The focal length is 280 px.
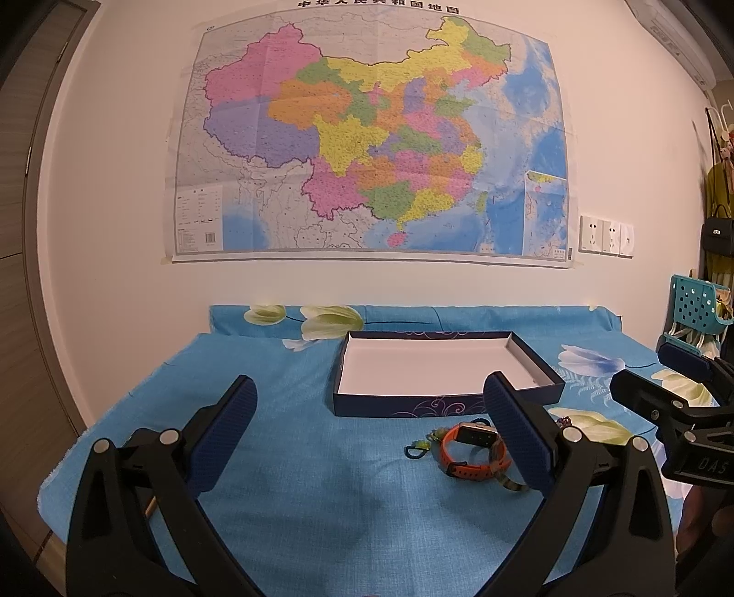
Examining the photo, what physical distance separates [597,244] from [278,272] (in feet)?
2.510

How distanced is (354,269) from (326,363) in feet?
0.673

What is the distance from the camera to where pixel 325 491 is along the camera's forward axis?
0.640 ft

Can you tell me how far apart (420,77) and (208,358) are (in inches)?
26.03

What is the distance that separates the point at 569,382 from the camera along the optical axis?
0.336m

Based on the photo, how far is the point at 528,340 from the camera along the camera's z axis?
48.0 centimetres

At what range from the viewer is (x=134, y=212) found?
1.631 feet

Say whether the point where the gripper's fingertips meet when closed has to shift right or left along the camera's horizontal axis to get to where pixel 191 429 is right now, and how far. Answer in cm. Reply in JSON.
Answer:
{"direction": "left", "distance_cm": 5.2}

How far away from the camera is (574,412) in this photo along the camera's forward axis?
269 mm

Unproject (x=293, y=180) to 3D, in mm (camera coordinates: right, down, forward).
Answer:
(-145, -224, 500)

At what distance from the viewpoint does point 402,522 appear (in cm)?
16.5

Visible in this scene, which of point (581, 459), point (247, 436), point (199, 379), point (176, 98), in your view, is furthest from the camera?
point (176, 98)

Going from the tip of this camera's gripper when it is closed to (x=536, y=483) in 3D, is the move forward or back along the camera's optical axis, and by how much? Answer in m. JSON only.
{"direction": "back", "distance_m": 0.073}

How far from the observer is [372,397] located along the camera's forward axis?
0.956 ft

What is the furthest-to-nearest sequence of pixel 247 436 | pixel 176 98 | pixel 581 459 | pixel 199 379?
pixel 176 98 > pixel 199 379 > pixel 247 436 > pixel 581 459

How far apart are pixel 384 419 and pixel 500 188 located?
1.592 feet

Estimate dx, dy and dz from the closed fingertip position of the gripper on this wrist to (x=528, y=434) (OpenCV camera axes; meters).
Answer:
(0.048, 0.007, -0.063)

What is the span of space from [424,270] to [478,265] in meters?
0.116

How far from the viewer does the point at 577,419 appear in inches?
9.99

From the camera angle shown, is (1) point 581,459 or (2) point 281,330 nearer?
(1) point 581,459

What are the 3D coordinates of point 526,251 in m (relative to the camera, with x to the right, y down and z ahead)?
(0.341, -0.097, 0.540)

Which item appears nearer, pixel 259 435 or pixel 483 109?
pixel 259 435

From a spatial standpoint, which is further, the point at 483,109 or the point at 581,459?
the point at 483,109

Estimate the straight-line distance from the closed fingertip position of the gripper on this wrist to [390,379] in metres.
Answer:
0.260

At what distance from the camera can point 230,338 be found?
47.9 cm

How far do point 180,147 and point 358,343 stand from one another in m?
0.583

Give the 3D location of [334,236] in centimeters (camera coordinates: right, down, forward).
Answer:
(-6.6, -11.4, 52.9)
